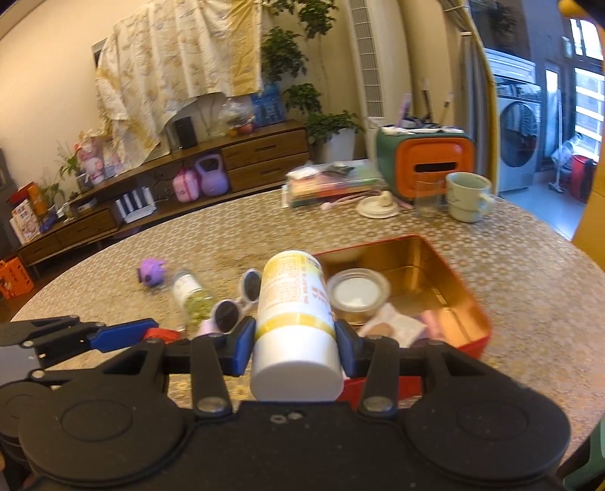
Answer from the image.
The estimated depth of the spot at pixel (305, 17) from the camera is 1.23 meters.
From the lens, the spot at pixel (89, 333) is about 0.15 meters away.
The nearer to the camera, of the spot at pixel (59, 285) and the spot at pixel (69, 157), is the spot at pixel (59, 285).
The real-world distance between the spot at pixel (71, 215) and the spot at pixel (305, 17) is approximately 2.05 meters.
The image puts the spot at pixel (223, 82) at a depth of 1.46 meters.
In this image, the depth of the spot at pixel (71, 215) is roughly 1.53 meters.
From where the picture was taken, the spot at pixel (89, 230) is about 1.57 meters away.
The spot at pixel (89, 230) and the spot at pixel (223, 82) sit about 1.34 meters from each other.
